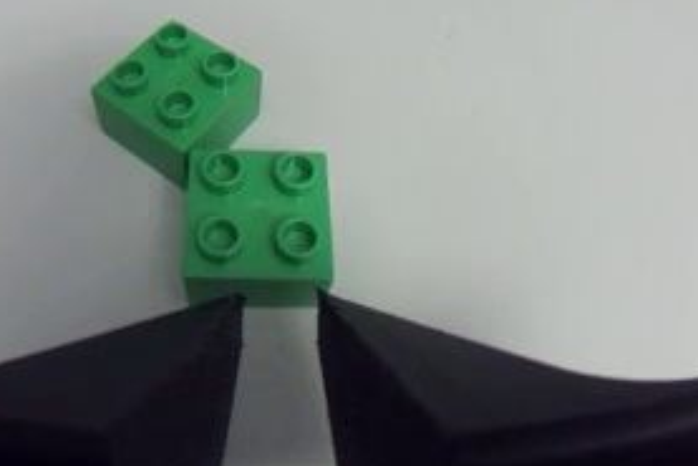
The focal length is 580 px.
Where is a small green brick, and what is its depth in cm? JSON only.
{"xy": [177, 94], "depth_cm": 13.5}
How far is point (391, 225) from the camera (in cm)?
14.4
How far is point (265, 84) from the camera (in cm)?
16.6
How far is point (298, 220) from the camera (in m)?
0.118
